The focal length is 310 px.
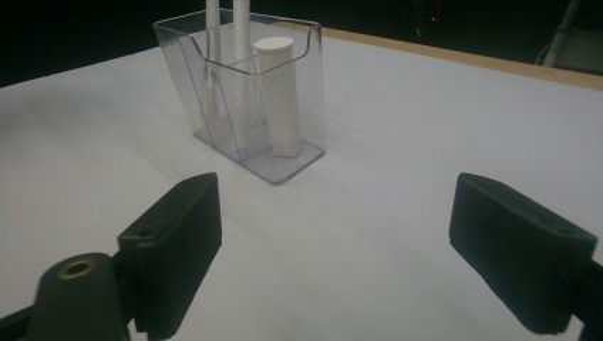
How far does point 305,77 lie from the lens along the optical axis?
20.5 cm

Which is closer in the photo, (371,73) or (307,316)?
(307,316)

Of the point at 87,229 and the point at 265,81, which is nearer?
the point at 265,81

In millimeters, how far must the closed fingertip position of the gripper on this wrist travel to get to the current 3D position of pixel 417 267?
92

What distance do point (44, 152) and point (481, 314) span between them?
1.231 ft

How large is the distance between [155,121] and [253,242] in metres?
0.211

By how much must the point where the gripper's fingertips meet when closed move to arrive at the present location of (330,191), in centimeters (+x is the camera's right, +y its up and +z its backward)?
(1.2, -0.9, -11.2)

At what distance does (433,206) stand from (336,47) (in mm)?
348

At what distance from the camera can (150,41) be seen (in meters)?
0.611

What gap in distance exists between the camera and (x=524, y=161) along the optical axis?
0.769 feet

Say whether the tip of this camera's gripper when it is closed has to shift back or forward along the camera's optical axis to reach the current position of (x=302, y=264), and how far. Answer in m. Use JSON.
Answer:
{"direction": "forward", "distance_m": 0.065}

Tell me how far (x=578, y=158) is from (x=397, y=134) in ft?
0.435

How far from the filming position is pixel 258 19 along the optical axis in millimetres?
239

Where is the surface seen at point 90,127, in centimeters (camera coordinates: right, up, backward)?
(-22.8, 4.6, -33.1)

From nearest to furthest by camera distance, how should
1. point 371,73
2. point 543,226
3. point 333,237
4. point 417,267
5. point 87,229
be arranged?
point 543,226 < point 417,267 < point 333,237 < point 87,229 < point 371,73

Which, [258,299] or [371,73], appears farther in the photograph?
[371,73]

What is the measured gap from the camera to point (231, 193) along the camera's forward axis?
23.1cm

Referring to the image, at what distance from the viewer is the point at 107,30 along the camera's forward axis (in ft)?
1.816

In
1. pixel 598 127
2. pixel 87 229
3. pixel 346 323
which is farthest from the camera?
pixel 598 127

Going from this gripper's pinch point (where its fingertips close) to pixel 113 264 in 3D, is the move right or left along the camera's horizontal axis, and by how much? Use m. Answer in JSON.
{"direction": "left", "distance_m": 0.044}

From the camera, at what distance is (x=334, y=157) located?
25.8cm

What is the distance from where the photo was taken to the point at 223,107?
0.222 metres

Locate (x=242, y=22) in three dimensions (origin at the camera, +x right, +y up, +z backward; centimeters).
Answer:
(-4.7, 11.8, -24.5)

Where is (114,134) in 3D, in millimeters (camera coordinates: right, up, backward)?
(-191, 37, -315)

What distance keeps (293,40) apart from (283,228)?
13.1 centimetres

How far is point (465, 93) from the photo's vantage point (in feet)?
1.076

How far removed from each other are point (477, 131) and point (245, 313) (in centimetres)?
24.2
